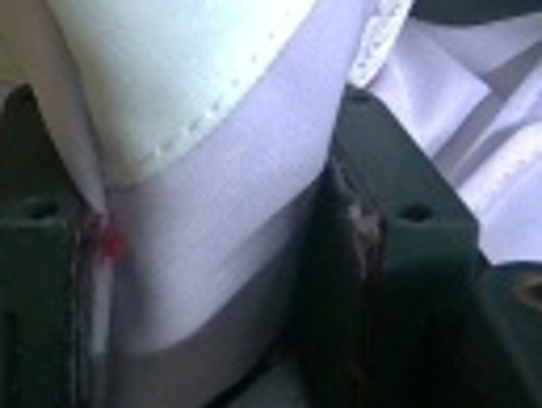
**Please report the distance between the lens and the spot at (x=493, y=309).**
7 centimetres.

**Can you tell how far the spot at (x=153, y=140) is from the camera?**
7 centimetres.

**How much distance separates the camera from the spot at (x=123, y=111)?**
7 centimetres.

**Estimate depth: the spot at (x=413, y=372).**
8 centimetres.

**What is the distance between the camera and the spot at (x=367, y=347)?**
8 centimetres.

**What's the range from the camera to the spot at (x=233, y=195)?**
8 centimetres.

